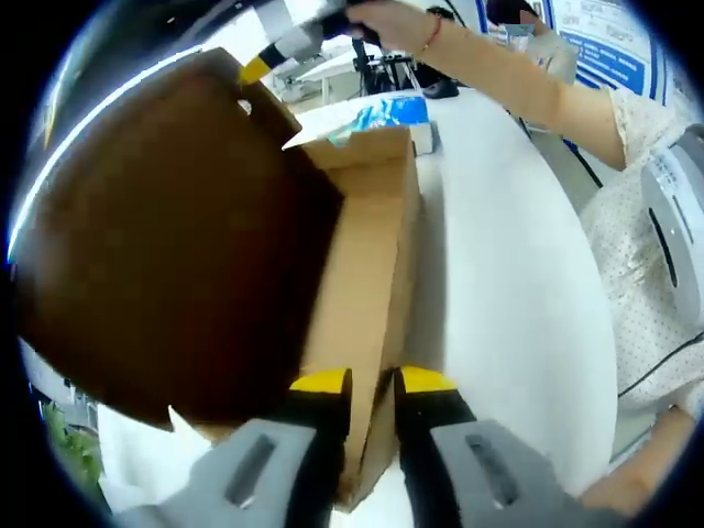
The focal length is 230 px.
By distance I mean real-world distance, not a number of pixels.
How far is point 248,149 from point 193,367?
211 mm

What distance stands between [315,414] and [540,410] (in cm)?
17.9

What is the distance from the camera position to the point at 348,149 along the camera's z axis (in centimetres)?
22.6

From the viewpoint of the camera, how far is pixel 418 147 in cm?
31.1

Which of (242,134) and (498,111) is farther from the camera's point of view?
(498,111)

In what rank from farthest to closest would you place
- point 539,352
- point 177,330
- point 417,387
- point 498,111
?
1. point 498,111
2. point 539,352
3. point 177,330
4. point 417,387

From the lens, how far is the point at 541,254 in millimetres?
190

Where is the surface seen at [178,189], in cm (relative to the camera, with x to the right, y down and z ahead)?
(-14.9, -6.1, 12.8)

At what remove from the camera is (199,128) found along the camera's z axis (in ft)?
0.455

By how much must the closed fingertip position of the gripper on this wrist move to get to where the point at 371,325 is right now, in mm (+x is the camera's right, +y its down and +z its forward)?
(5, -1, 70)

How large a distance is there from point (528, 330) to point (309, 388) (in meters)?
0.179

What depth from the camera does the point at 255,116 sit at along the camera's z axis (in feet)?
0.620

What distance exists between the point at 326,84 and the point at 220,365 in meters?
2.171

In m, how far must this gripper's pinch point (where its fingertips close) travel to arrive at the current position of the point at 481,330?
0.110

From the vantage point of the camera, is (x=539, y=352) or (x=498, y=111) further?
(x=498, y=111)

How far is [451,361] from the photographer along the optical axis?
168 millimetres

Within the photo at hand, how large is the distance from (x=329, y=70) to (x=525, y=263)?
203.8cm

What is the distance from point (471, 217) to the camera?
9.26 inches

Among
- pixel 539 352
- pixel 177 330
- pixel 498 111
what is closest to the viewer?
pixel 177 330

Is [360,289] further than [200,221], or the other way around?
[360,289]

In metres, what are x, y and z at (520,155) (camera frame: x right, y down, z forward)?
(0.237, -0.173, 0.271)

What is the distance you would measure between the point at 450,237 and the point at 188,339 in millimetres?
260

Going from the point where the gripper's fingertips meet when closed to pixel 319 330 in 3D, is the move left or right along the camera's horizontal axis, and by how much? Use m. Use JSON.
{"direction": "left", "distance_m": 0.042}

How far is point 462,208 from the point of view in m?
0.244

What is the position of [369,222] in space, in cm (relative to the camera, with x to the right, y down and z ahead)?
(0.1, -4.9, 25.2)

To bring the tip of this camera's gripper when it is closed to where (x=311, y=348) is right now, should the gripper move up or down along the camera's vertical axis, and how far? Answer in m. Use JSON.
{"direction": "down", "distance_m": 0.023}

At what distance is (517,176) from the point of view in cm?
25.1
